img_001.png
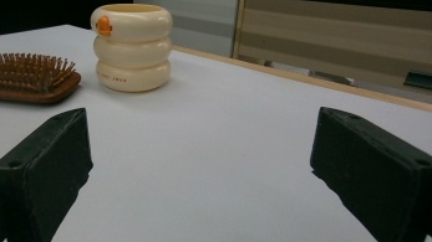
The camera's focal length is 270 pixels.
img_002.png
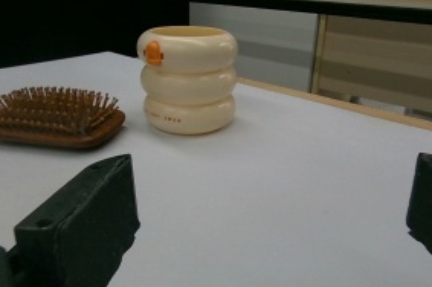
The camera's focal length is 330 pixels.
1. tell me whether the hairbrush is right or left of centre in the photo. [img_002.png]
left
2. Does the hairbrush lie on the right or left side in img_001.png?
left
